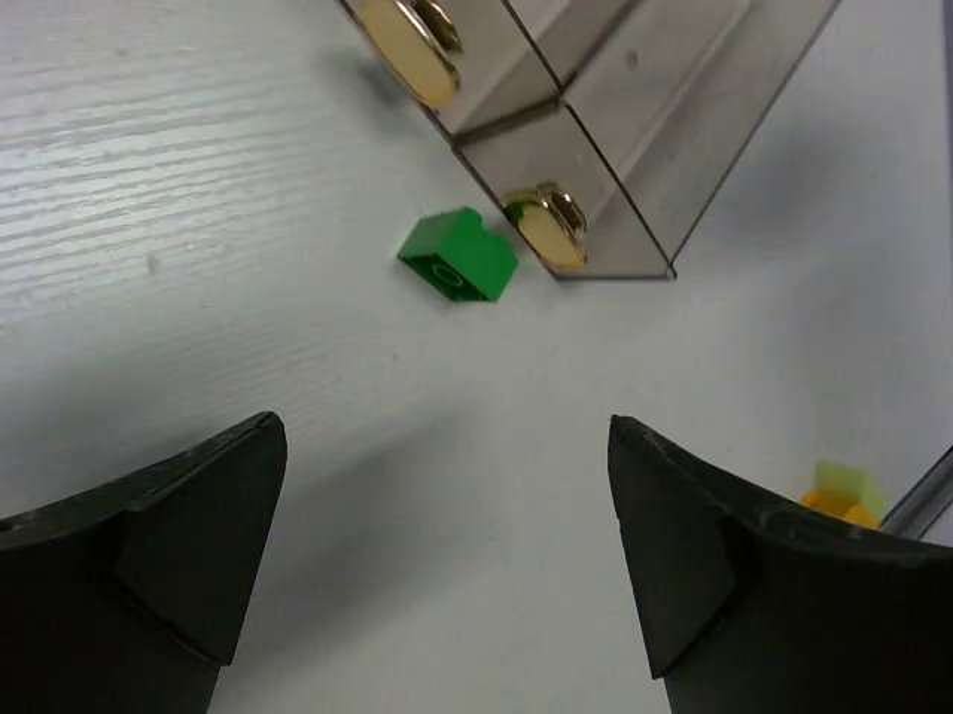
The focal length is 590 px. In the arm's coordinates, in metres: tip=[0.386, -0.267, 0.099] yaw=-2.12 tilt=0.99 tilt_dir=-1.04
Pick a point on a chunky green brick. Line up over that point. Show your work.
Chunky green brick: pixel (468, 261)
Spot straight below the gripper: (324, 397)
Gap right in the picture ≈ 0.040 m
Gap up in the picture ≈ 0.049 m
Picture right, in the arm's axes = (cos(yaw), sin(yaw)) = (cos(-2.12), sin(-2.12)) = (-0.522, -0.853)
Picture up, in the arm's axes = (-sin(yaw), cos(yaw)) = (0.853, -0.522)
Move = gap right · picture right + gap up · picture up = 0.040 · (-0.522, -0.853) + 0.049 · (0.853, -0.522) = (0.021, -0.060) m
New position = tip + move = (0.386, -0.267) + (0.021, -0.060) = (0.407, -0.327) m
Length of the move = √(0.021² + (-0.060)²) = 0.064 m
Lined up before the move (within 0.02 m)? 0.064 ≥ 0.02, so no
